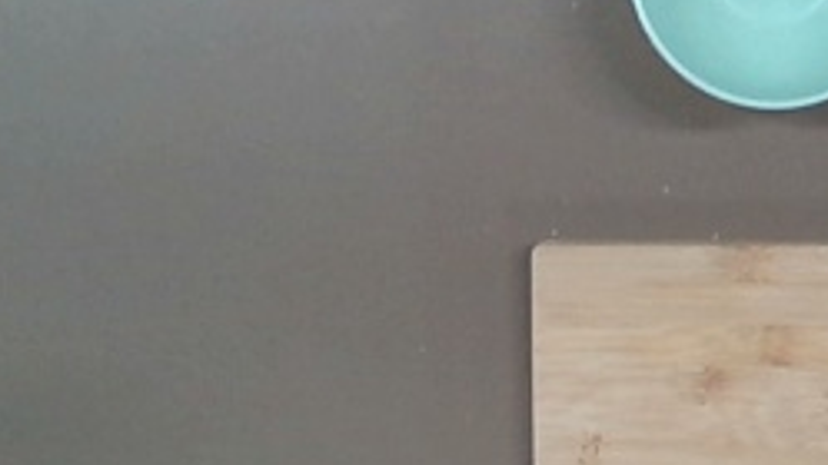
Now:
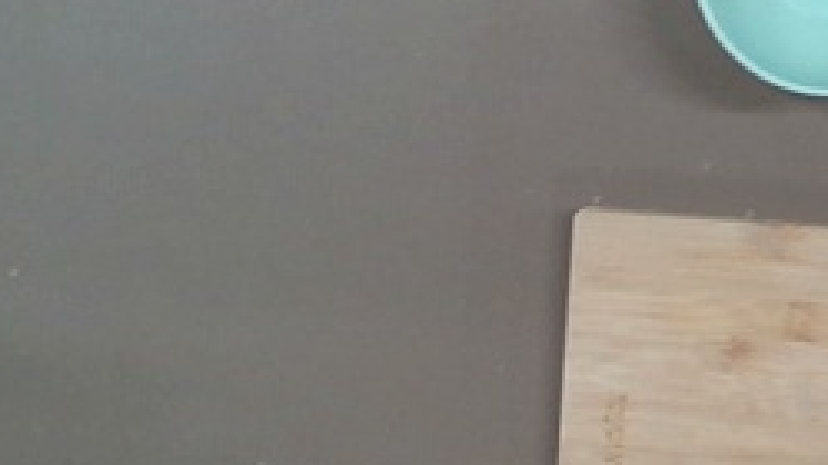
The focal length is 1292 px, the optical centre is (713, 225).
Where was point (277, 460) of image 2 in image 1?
out of view
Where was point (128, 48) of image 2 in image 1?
[56, 111]
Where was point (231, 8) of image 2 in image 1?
[159, 61]
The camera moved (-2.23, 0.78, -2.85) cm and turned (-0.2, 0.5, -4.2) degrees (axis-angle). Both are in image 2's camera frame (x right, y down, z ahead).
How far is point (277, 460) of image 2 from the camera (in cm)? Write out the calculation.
Same point in image 1: out of view, so can't triangulate
Estimated depth ≈ 64.0 cm
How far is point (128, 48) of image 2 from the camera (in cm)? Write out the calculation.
Same point in image 1: (56, 111)
Lens distortion: small
With the camera's turn undone = (56, 111) rotated by (0.2, -0.5, 4.2) degrees = (52, 57)
Parallax in x = 52 - 128 = -76 px
Pixels from centre = 52 - 713 = -661 px
Depth = (focal length * move right - pixels from centre * move ahead) / parallax = (1292 * (-2.23) - (-661) * (-2.85)) / (-76) = (-2881.16 - 1883.85) / (-76) = -4765.01 / (-76) = 62.7 cm
